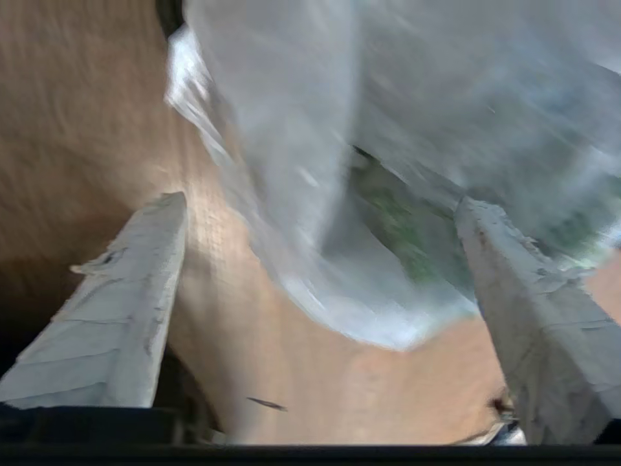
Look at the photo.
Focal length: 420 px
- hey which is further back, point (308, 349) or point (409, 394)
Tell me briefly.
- I'd go with point (409, 394).
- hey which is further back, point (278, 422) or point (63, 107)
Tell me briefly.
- I'd go with point (278, 422).
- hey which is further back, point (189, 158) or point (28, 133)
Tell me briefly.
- I'd go with point (189, 158).
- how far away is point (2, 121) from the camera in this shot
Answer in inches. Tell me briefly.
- It's about 14.0 inches away.
